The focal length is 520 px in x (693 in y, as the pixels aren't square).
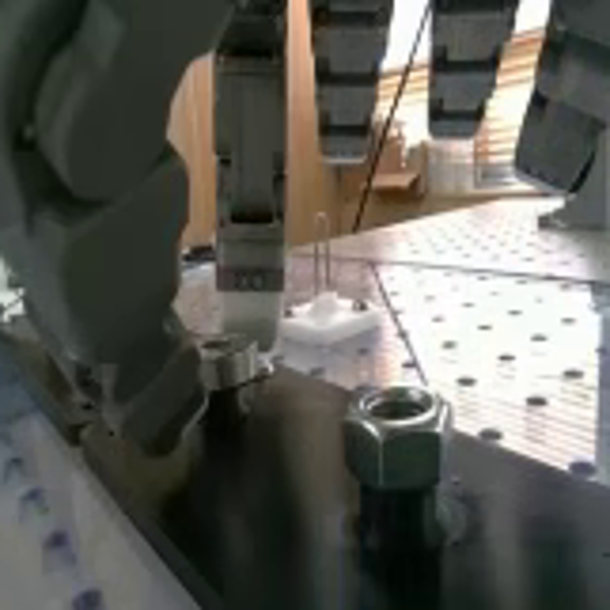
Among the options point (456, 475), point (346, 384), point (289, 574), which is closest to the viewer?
point (289, 574)

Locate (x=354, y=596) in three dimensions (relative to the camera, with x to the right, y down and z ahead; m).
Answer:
(0.008, 0.036, 0.084)

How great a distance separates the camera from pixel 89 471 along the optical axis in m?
0.148

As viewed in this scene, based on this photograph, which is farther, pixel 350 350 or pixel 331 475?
pixel 350 350

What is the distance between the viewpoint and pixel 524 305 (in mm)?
244

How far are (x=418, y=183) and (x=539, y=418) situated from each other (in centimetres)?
300.7

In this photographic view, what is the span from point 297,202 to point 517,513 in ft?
10.605

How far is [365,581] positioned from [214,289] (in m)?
0.300

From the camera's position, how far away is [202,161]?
2770 millimetres

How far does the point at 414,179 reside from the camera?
2.928 meters

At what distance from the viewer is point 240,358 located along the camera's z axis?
14.2 centimetres

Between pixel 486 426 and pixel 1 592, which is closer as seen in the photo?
pixel 1 592

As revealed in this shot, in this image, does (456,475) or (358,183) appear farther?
(358,183)

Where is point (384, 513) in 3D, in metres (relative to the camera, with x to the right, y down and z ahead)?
(0.014, 0.028, 0.092)

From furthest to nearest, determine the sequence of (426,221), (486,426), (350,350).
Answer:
(426,221) > (350,350) > (486,426)

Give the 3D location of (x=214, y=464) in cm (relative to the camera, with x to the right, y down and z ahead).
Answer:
(-2.2, 3.0, 12.8)

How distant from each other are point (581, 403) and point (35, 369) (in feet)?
0.663

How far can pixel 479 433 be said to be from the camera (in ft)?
0.454

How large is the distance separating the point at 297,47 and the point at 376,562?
3372 mm

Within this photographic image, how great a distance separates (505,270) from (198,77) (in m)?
2.645

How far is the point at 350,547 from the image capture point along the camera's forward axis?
94 millimetres

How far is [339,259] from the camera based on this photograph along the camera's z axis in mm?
429

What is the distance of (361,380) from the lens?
181 millimetres
